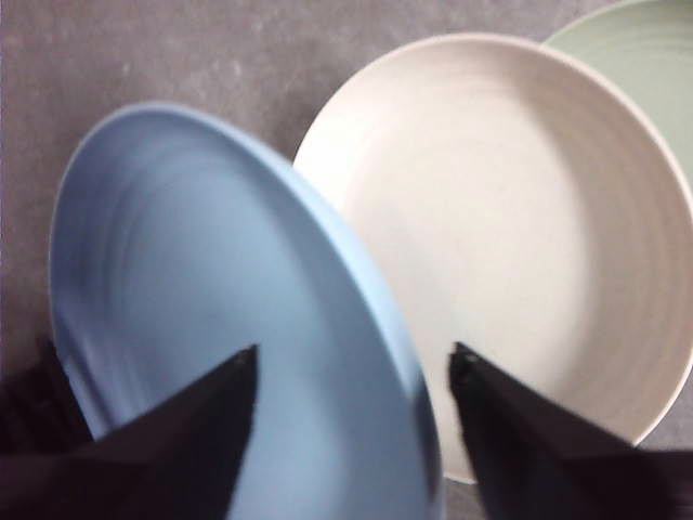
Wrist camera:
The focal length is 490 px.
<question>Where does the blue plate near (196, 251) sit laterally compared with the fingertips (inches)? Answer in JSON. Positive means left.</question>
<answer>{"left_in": 2.3}</answer>
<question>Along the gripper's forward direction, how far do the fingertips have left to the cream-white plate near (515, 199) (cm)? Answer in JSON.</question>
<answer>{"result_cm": 9.2}</answer>
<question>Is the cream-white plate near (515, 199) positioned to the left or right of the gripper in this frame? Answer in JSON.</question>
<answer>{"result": "right"}</answer>
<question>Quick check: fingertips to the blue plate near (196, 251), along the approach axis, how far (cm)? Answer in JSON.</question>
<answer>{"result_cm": 5.4}</answer>
